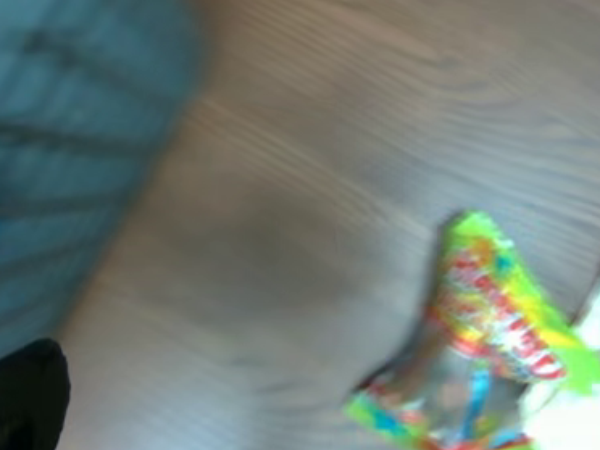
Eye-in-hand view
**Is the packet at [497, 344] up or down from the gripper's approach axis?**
Down.

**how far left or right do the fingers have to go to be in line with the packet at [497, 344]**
Right by 4.3 inches.

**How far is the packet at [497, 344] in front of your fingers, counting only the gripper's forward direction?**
7.9 inches.

